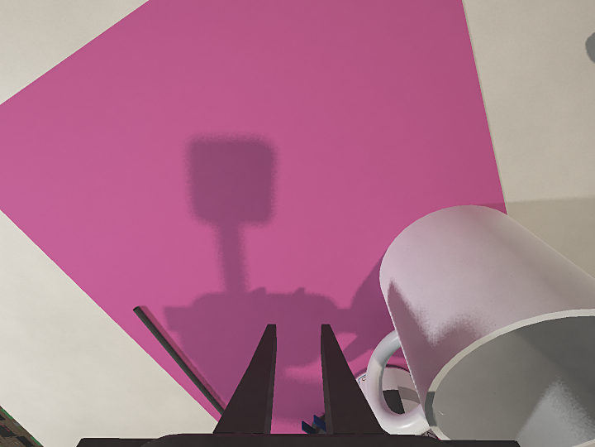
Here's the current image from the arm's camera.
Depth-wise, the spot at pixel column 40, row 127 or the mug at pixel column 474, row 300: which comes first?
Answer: The mug at pixel column 474, row 300.
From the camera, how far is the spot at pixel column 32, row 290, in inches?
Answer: 8.0 inches.
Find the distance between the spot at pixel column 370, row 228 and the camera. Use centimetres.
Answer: 17.7 centimetres.
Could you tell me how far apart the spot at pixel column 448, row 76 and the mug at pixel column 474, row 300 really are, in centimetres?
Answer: 10.0 centimetres.
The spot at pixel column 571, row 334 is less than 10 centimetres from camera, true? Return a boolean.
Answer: False
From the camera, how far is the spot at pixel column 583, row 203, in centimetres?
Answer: 16.7 centimetres.
